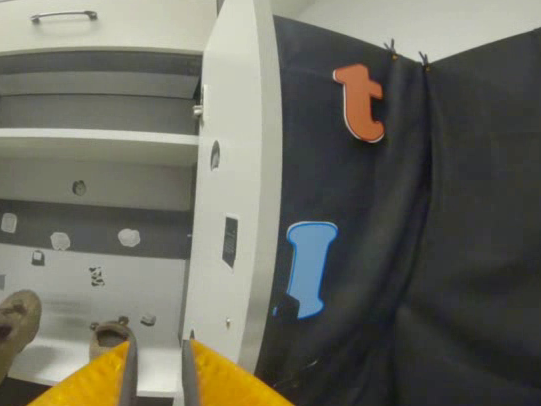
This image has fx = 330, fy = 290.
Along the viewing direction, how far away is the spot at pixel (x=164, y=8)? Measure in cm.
Roughly 42.1 cm from the viewpoint.

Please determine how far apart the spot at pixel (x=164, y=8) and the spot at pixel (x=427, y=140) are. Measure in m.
Around 0.881 m, point to point.

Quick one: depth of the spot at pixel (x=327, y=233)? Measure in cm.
It's 86.3 cm away.

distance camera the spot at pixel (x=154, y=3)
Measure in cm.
The spot at pixel (x=154, y=3) sits about 41.5 cm away.

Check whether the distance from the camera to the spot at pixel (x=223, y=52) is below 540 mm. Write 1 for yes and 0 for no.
1

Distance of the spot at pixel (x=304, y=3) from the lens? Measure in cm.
That's 220.2 cm.

